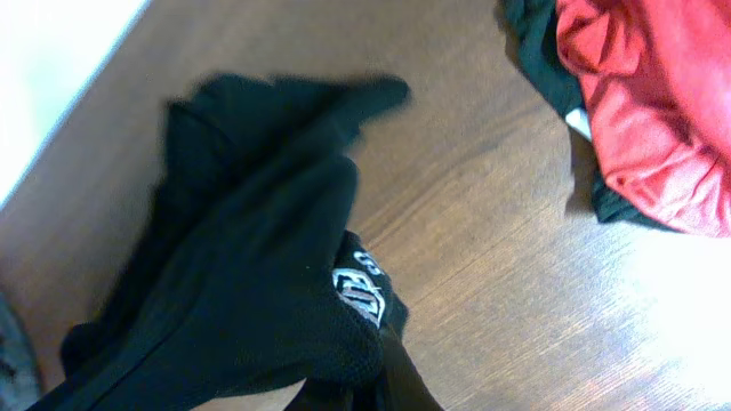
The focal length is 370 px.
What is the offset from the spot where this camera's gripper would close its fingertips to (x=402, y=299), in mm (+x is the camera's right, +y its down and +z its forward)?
(43, 65, 295)

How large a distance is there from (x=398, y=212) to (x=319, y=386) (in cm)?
32.8

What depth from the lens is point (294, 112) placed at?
40.8cm

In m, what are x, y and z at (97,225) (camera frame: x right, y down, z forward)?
(-0.365, 0.029, 0.507)

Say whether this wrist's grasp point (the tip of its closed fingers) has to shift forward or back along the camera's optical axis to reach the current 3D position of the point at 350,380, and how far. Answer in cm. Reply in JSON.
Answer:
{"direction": "back", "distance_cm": 3.1}

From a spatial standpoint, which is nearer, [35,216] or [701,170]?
[701,170]

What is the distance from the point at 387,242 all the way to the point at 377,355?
32.0 cm

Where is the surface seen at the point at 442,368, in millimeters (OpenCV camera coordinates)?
(83, 169, 382)

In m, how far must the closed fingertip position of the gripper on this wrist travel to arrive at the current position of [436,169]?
0.295

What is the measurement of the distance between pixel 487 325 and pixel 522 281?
57 mm

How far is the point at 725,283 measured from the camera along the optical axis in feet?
1.014

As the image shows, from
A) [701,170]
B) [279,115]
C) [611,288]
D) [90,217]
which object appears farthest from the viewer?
[90,217]

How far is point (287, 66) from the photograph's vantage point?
41.2 centimetres

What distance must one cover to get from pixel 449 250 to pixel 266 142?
229 millimetres

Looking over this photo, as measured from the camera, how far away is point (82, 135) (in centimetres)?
50.4

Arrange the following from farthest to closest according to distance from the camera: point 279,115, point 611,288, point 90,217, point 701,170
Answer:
point 90,217, point 279,115, point 611,288, point 701,170

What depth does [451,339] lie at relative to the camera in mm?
377

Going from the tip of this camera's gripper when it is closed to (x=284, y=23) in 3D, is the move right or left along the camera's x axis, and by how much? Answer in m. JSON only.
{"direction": "left", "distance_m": 0.086}

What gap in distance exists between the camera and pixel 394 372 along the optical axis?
0.065m

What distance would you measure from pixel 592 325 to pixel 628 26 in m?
0.256

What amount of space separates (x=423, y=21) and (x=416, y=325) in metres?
0.310

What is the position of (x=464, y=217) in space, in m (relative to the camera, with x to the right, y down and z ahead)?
(0.101, 0.013, 0.367)

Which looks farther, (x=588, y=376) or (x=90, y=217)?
(x=90, y=217)

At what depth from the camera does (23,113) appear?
1.540 feet

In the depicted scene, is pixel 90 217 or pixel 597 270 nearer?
pixel 597 270

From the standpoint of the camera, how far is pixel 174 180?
17.96 inches

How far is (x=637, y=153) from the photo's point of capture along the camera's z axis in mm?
298
